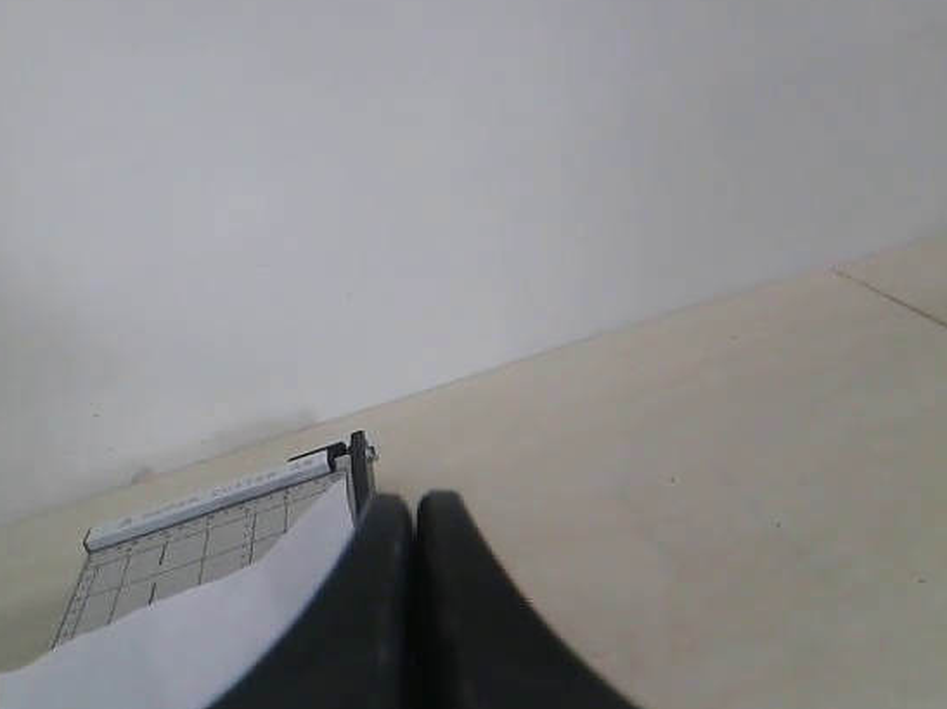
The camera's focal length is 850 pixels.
(1) I need the approach-axis distance from the fingertips to the paper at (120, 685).
Solution: 9.2 inches
(2) You're trying to reach the paper. Move left or right?
Solution: Left
(3) Up or down from the gripper's aim in the wrist cam: how far to the paper?
Solution: Down by 9.3 inches
